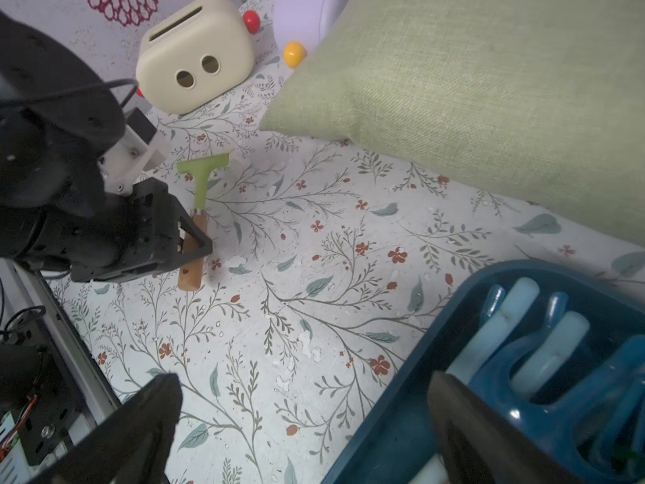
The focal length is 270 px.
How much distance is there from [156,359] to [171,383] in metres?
0.261

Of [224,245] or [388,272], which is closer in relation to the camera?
[388,272]

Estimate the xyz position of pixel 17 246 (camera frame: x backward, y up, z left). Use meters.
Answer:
(-0.143, -0.002, 0.175)

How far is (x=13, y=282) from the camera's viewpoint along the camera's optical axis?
41.4 centimetres

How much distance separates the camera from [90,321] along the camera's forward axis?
343mm

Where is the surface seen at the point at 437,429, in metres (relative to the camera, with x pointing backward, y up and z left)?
(-0.097, -0.060, -0.039)

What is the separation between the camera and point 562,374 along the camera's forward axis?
16.4cm

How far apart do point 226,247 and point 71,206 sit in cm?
19.3

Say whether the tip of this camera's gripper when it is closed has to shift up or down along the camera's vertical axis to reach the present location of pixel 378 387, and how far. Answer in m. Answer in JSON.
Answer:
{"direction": "down", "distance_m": 0.065}

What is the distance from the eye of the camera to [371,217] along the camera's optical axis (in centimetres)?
29.9

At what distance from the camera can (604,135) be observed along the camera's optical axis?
0.166 m

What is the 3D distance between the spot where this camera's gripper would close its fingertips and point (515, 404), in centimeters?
13.1

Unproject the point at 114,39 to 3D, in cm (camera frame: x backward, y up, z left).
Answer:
(-49.1, 36.8, 40.7)

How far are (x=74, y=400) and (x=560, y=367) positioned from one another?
440 mm

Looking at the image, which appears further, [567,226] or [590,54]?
[567,226]

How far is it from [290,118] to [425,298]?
21.1cm

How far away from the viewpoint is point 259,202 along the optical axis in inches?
13.76

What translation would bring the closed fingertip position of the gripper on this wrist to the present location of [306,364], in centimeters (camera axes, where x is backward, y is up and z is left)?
(-15.9, -5.7, 0.9)

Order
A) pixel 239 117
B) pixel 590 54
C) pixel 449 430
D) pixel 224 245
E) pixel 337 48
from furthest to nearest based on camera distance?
pixel 239 117
pixel 224 245
pixel 337 48
pixel 590 54
pixel 449 430

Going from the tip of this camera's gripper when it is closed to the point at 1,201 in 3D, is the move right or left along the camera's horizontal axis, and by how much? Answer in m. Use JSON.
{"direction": "left", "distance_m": 0.152}

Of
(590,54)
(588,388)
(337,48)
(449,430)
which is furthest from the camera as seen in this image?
(337,48)

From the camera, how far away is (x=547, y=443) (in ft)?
0.471

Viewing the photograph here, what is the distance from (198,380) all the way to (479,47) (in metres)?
0.359

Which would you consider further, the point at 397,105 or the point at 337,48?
the point at 337,48

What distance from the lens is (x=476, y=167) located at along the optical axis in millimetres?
214

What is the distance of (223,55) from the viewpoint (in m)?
0.422

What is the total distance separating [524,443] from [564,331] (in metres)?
0.135
